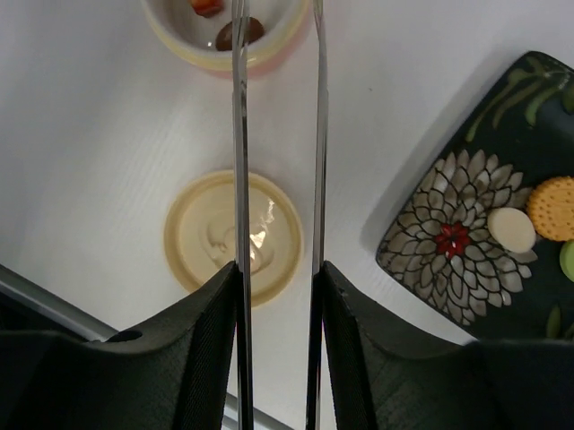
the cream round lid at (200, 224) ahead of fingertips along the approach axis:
10 cm
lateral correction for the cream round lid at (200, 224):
left
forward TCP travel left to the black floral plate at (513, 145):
13 cm
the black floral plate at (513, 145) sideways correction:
right by 18 cm
